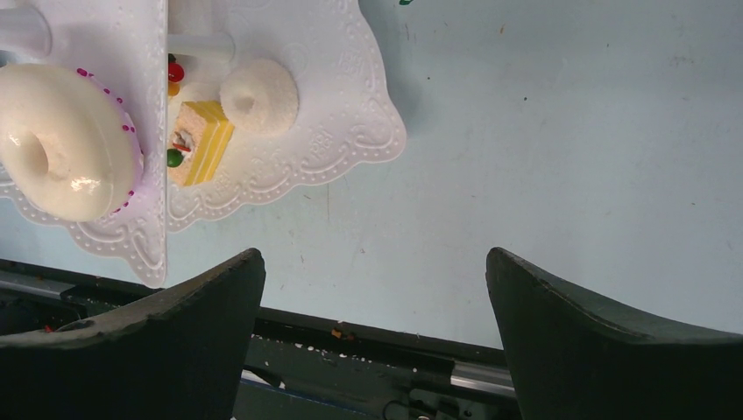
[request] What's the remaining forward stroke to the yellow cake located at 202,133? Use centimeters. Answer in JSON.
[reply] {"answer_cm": 14.2}
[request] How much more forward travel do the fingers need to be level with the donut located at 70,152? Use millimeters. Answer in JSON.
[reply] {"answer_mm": 29}
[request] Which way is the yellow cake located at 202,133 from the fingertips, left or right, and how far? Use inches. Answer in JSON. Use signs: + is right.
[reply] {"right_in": -5.1}
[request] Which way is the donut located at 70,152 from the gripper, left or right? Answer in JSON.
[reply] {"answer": "left"}
